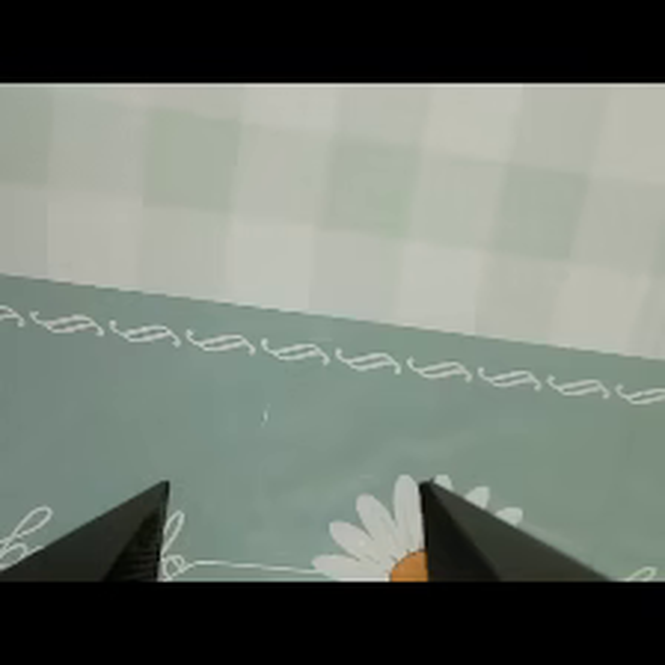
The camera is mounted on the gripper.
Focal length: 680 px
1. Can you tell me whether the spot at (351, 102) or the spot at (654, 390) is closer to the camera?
the spot at (351, 102)
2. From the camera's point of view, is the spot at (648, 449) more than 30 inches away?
no
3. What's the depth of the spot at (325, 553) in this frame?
14.4 inches
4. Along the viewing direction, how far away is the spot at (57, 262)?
12.3 inches
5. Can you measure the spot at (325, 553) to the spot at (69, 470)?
5.5 inches
